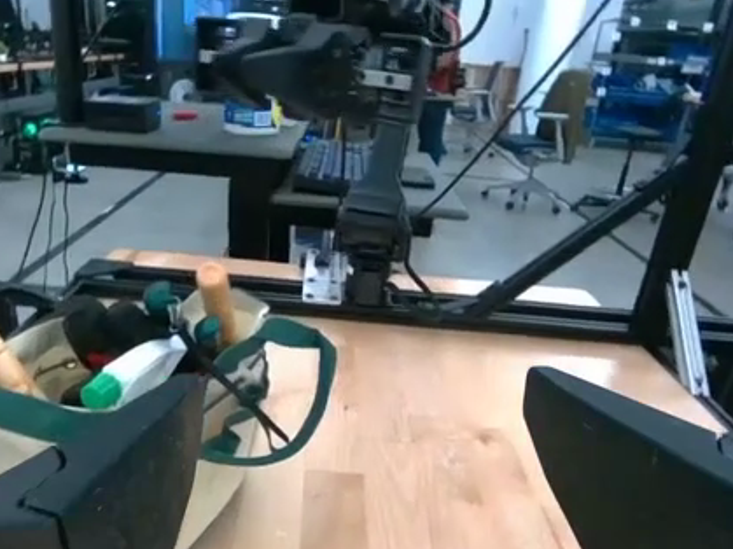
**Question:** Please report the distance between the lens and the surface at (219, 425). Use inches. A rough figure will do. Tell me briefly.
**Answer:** Along the camera's viewing axis, the surface at (219, 425) is 13 inches out.

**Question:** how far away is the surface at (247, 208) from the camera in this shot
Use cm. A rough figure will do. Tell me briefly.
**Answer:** Relative to the camera, the surface at (247, 208) sits at a depth of 102 centimeters.

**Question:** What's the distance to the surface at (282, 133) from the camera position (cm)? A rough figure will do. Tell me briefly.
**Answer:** In camera coordinates, the surface at (282, 133) has a depth of 111 centimeters.

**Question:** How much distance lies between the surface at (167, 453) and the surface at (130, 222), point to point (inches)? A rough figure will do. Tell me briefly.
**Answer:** As the crow flies, the surface at (167, 453) to the surface at (130, 222) is 139 inches.

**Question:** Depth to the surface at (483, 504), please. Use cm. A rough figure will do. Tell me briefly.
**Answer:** The surface at (483, 504) has a depth from the camera of 45 centimeters.

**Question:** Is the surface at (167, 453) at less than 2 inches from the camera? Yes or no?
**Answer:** no

